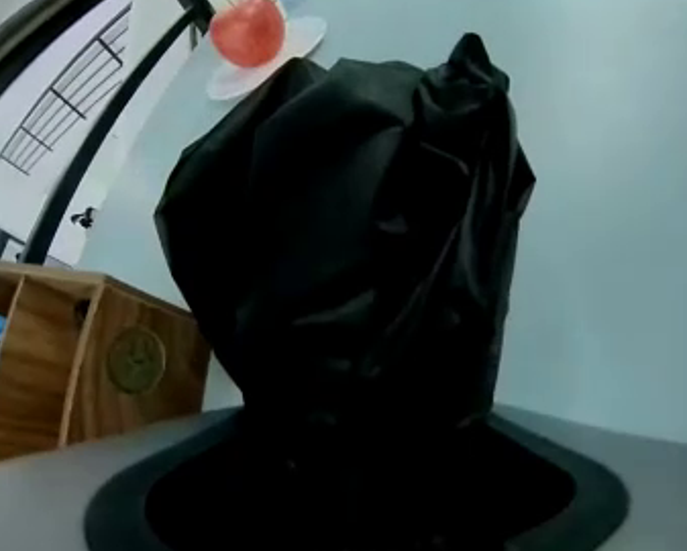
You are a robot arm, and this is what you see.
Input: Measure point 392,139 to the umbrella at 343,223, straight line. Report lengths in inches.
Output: Estimated: 1 in.
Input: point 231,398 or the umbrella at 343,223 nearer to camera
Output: The closer one is the umbrella at 343,223.
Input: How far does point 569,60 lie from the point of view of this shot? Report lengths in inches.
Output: The camera is 6 in from point 569,60.
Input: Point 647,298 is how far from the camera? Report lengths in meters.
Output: Somewhere near 0.09 m.
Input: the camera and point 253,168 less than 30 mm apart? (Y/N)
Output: N
